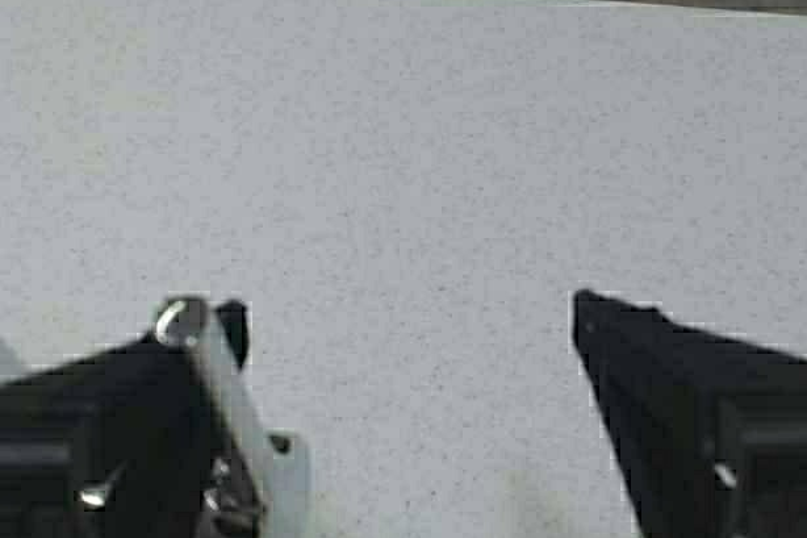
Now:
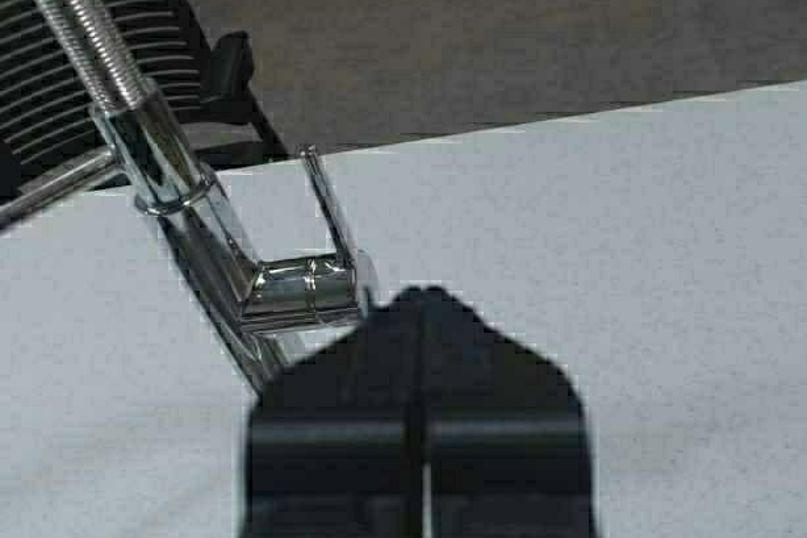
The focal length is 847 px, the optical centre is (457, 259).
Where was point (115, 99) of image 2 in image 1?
out of view
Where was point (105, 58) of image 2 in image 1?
out of view
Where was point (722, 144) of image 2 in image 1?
[773, 112]
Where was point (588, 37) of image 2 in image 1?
out of view
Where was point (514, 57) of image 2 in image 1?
out of view
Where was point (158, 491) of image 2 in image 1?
out of view
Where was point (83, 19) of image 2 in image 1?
out of view
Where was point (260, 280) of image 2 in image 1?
out of view
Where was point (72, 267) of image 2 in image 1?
out of view
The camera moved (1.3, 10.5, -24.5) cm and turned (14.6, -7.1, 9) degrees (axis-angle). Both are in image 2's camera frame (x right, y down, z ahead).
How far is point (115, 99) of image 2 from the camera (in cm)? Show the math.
Same point in image 1: out of view, so can't triangulate
Depth ≈ 35.3 cm
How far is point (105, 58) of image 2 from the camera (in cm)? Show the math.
Same point in image 1: out of view, so can't triangulate
Depth ≈ 34.5 cm
